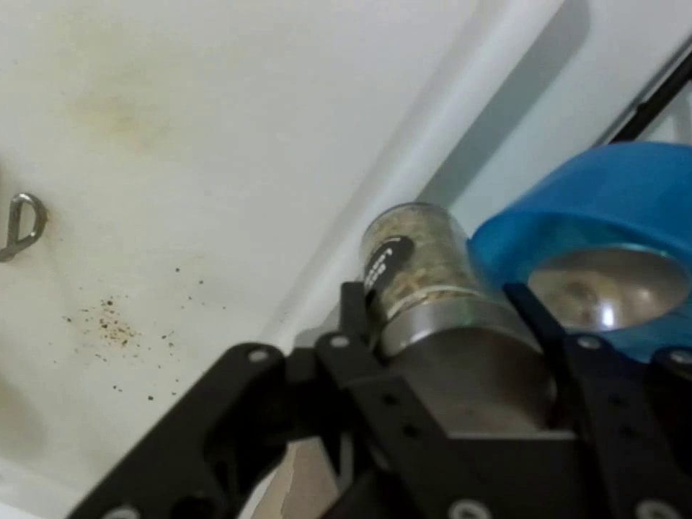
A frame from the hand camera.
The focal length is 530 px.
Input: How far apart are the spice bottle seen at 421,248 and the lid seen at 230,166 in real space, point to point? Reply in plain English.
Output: The segment joining the spice bottle seen at 421,248 and the lid seen at 230,166 has a length of 0.09m.
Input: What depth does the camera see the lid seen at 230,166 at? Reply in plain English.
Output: The lid seen at 230,166 is at a depth of 0.21m.
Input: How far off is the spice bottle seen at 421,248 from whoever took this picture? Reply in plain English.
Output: Along the camera's viewing axis, the spice bottle seen at 421,248 is 0.16m out.
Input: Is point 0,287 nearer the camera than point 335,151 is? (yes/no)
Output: No
